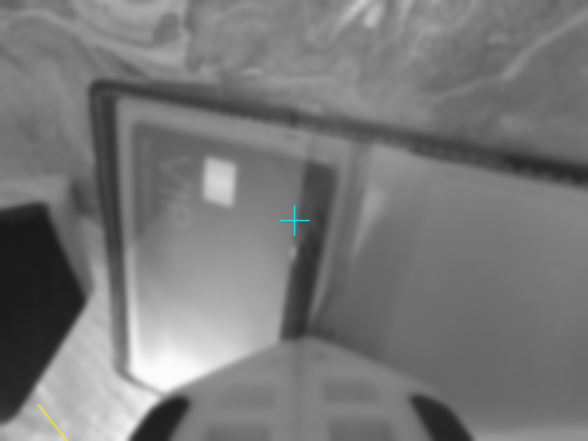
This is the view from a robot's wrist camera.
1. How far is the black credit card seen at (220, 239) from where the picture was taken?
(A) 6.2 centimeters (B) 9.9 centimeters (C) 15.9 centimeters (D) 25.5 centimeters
B
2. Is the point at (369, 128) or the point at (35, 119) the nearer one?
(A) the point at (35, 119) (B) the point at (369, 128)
B
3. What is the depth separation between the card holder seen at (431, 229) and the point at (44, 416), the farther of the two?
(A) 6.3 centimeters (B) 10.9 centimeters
B
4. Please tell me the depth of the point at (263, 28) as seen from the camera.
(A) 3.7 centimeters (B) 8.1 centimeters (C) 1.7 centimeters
B
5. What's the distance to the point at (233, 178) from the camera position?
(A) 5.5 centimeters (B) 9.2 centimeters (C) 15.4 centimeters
B
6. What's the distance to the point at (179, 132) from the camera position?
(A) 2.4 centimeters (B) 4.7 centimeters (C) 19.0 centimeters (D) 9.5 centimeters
D
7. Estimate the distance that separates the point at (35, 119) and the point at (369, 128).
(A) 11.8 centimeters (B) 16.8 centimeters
A
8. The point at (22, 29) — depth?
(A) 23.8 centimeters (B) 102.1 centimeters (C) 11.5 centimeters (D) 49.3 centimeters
C
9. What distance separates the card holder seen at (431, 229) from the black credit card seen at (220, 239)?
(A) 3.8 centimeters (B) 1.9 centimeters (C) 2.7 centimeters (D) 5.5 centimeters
D
